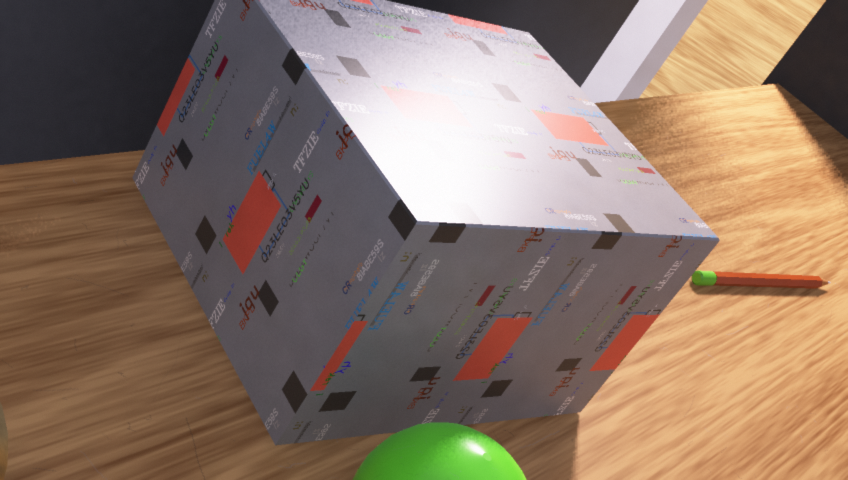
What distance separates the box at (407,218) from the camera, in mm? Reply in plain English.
334mm or so.

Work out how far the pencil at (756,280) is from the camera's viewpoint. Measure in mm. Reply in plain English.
Its depth is about 669mm.

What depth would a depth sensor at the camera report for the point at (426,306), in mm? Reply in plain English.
About 365mm.

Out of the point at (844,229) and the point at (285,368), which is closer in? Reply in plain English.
Closer: the point at (285,368)

